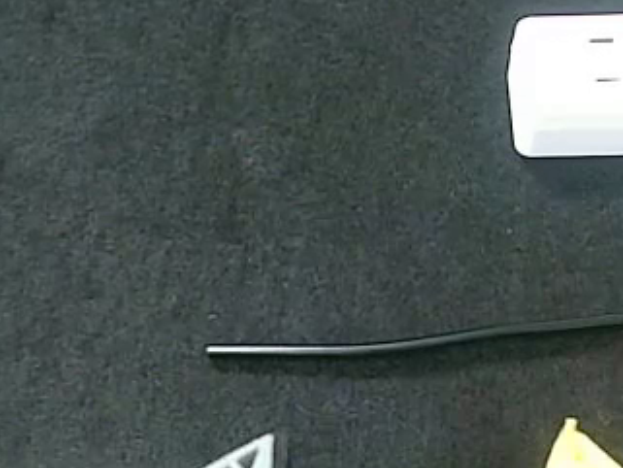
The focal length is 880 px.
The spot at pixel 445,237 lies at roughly 20.9 centimetres from the camera.
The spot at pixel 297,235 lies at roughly 21.3 centimetres from the camera.
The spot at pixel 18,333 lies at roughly 20.7 centimetres from the camera.
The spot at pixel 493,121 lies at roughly 22.4 centimetres from the camera.
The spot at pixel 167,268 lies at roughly 21.2 centimetres from the camera.
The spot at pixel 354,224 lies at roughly 21.3 centimetres from the camera.
